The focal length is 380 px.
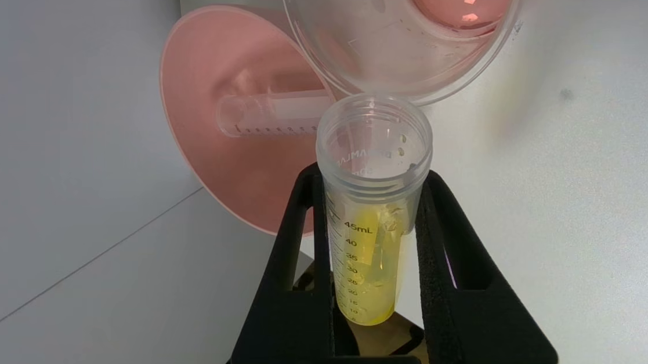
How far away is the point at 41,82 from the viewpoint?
0.826 feet

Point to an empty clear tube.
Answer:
(273,115)

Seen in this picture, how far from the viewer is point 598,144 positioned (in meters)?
0.196

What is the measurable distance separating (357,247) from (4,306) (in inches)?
12.80

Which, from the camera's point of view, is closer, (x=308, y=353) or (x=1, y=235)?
(x=308, y=353)

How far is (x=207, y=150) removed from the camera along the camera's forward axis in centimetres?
28.8

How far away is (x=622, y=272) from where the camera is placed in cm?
22.3

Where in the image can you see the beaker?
[399, 35]

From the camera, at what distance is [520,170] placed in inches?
8.93

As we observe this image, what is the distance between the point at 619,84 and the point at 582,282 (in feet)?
0.442

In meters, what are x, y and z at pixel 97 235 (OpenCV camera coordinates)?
(-0.207, 0.049, 0.348)

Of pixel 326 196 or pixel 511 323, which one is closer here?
pixel 511 323

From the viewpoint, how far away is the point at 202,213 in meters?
0.469

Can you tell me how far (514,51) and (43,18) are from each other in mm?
279

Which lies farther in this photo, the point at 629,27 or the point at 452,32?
the point at 452,32

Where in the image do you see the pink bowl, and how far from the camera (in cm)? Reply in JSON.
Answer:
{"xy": [195, 98], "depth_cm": 27.4}

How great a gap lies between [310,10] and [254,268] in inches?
22.29

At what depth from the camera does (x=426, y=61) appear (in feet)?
0.737

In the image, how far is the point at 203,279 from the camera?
1.741 feet

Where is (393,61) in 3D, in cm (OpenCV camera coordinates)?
(4.4, -7.7, 23.7)
